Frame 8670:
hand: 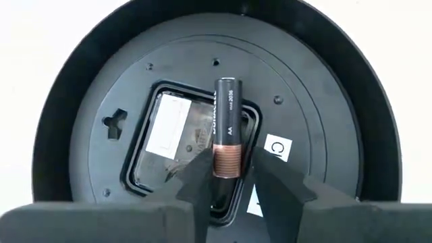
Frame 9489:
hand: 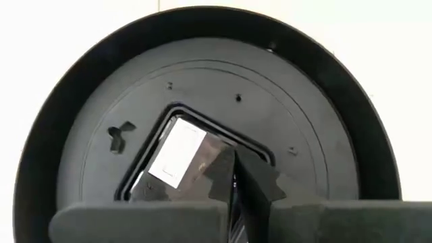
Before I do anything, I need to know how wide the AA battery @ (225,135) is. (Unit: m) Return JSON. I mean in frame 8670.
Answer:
{"value_m": 0.013}
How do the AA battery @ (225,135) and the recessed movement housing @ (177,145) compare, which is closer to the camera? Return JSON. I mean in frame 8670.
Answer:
{"value": "AA battery"}
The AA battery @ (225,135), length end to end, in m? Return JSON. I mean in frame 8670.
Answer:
{"value_m": 0.046}
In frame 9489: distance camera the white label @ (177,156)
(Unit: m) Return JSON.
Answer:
{"value_m": 0.125}
